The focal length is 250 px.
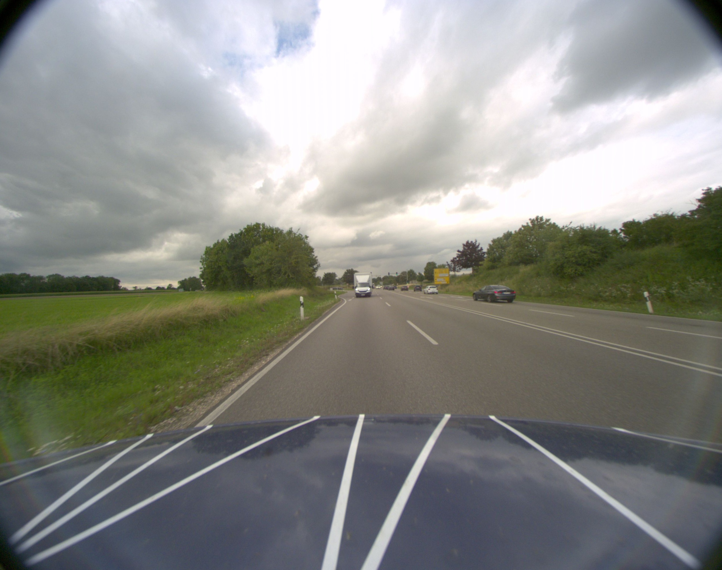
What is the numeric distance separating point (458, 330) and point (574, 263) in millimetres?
20474

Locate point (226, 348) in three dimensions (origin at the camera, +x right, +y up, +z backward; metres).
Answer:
(-3.98, -1.79, -7.44)

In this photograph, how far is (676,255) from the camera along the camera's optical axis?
16.8 metres

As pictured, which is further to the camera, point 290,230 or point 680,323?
point 290,230

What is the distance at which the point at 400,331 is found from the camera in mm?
8774

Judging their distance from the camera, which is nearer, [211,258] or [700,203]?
[700,203]

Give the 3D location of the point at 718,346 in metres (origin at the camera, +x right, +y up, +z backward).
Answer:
(8.93, -1.46, -6.35)

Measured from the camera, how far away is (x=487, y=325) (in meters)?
9.73

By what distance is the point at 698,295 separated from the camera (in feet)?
42.1

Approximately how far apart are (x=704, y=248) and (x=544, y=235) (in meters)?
22.7

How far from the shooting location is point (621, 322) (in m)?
10.3

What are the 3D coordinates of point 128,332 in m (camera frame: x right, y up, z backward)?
(-5.94, -1.12, -6.45)

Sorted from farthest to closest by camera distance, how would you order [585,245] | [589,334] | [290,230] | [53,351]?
[290,230]
[585,245]
[589,334]
[53,351]

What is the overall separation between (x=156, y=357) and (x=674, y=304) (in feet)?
74.5

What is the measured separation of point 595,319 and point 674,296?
6857 millimetres

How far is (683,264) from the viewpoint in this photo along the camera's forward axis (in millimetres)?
15740

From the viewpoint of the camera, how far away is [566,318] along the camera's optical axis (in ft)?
37.1

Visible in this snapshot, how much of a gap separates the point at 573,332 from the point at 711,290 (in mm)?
11021

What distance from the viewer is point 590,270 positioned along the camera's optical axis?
2216 centimetres

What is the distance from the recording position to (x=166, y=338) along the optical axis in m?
7.20

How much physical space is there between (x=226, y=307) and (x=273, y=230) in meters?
32.7

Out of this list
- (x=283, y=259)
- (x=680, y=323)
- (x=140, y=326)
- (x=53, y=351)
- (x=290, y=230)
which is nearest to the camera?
(x=53, y=351)
